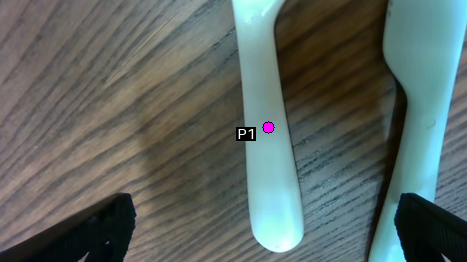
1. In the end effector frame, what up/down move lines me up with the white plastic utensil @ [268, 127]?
up: 2.1 cm
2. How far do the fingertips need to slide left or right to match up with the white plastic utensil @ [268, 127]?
right: 0.3 cm
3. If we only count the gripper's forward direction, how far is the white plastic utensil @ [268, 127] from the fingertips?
2.0 cm
